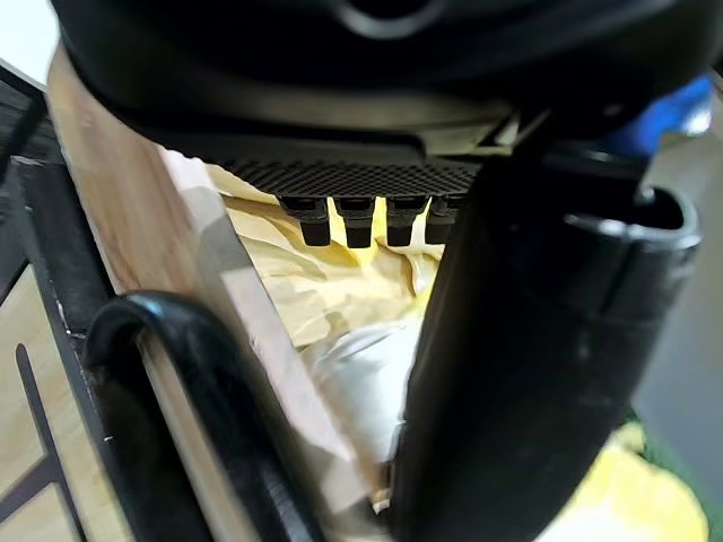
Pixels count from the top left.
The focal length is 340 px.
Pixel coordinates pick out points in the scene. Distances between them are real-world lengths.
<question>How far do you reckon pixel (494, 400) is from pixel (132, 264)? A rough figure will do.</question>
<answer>roughly 13 centimetres</answer>
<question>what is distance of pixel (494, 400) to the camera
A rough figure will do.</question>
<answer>roughly 5 centimetres</answer>
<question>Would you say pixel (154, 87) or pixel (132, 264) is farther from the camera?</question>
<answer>pixel (132, 264)</answer>
